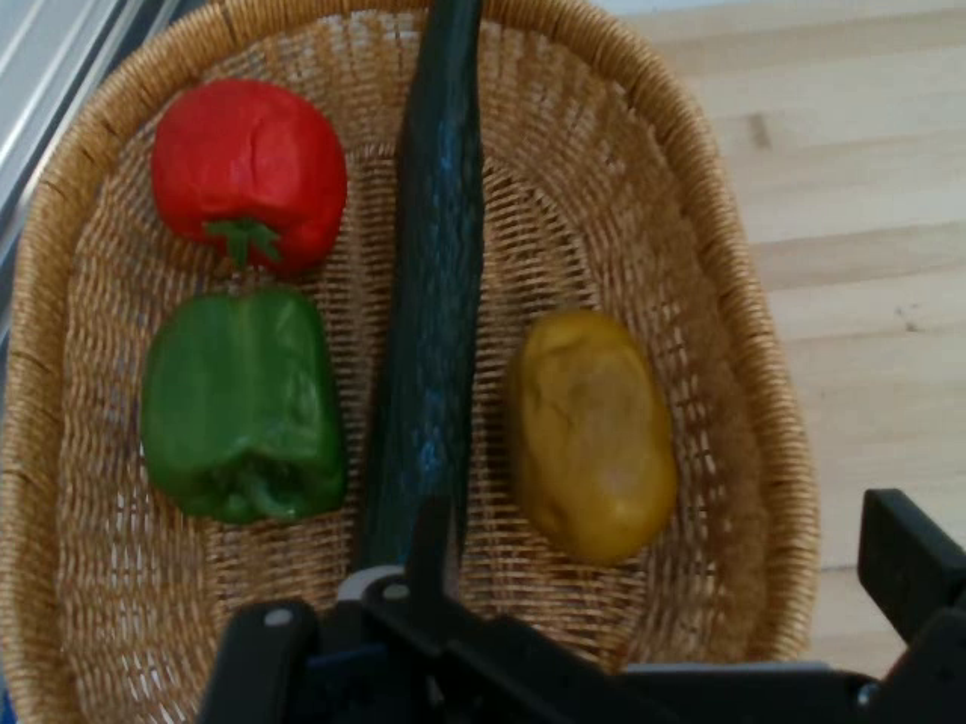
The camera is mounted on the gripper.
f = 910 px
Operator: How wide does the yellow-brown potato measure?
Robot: 0.058 m
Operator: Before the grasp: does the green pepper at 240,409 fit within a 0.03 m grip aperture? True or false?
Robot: False
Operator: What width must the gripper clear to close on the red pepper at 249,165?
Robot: 0.078 m
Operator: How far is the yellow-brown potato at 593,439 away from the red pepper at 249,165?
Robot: 0.172 m
